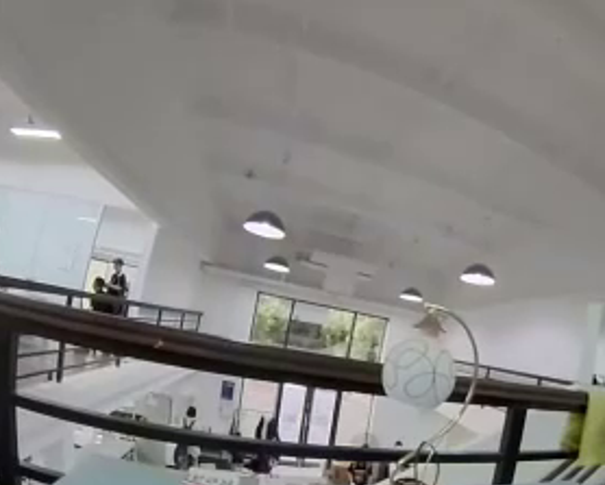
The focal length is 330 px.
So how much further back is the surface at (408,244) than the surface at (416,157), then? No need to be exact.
It's 5 ft deeper.
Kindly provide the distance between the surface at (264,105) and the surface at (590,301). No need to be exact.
roughly 15 ft
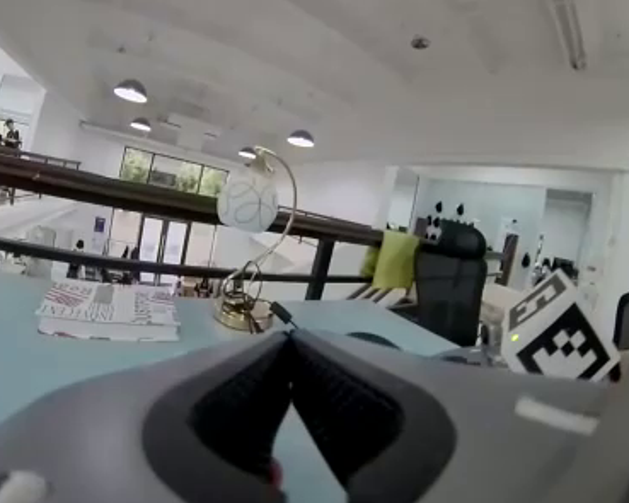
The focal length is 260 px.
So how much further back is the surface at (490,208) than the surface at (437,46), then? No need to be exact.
It's 5 ft deeper.
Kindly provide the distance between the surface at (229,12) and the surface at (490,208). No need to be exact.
roughly 17 ft
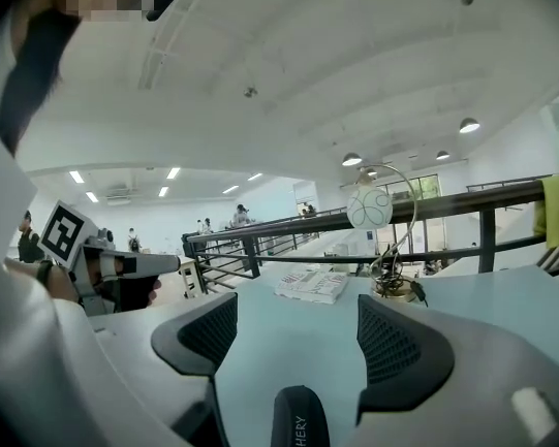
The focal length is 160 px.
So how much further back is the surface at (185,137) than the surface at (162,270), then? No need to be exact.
It's 6 ft deeper.
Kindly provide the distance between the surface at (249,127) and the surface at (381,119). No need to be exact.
roughly 11 ft
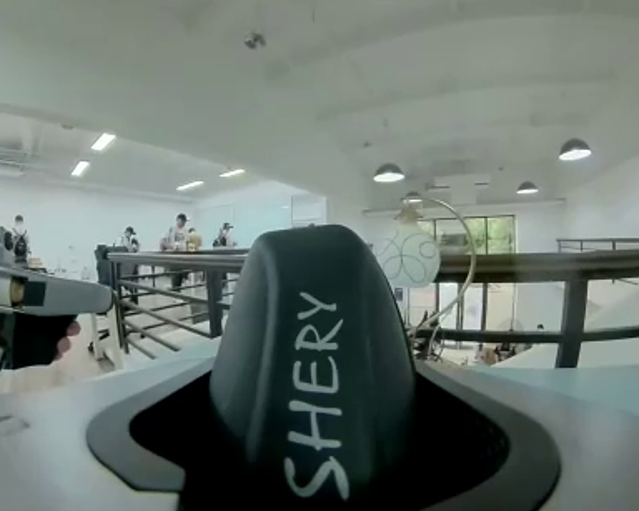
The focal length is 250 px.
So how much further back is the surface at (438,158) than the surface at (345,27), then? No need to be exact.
It's 8 ft deeper.
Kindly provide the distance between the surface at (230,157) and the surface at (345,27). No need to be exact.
roughly 7 ft
